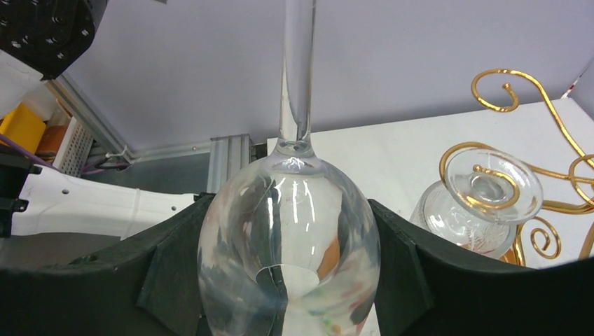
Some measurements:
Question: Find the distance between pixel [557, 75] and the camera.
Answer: about 0.651 meters

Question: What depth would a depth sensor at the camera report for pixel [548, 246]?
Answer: about 0.494 meters

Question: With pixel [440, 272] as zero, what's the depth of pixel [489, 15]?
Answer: about 0.460 meters

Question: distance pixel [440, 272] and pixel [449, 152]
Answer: about 0.166 meters

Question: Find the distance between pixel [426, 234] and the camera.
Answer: about 0.100 meters

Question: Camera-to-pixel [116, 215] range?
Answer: about 0.360 meters

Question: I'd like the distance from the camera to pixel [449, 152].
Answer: about 0.215 meters

